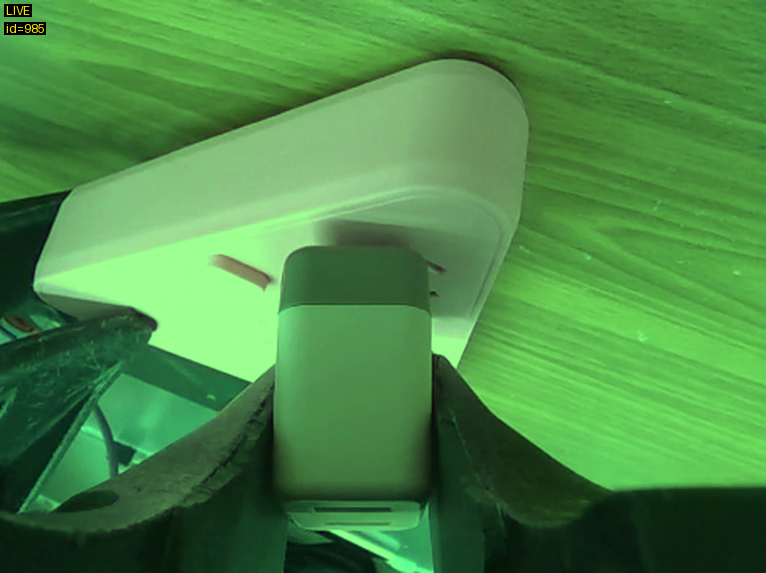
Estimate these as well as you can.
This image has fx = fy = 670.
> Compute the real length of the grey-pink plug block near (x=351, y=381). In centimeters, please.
About 5.0 centimeters.
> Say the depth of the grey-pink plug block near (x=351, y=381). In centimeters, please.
11.0 centimeters or so.
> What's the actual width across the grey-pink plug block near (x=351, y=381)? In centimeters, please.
Close to 2.6 centimeters.
